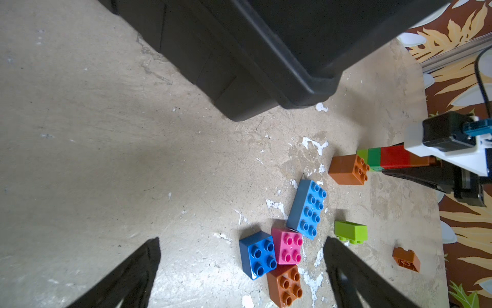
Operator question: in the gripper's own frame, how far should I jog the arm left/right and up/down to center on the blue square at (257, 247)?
right: 1.3 cm and down: 7.2 cm
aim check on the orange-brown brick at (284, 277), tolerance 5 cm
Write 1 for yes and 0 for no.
0
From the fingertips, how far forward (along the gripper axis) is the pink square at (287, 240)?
6.9 cm
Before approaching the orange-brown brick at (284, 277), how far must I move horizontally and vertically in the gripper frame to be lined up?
right: 4.4 cm and down: 11.1 cm
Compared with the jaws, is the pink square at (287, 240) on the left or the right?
right
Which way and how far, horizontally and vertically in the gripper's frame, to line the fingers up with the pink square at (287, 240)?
right: 4.9 cm and down: 8.4 cm
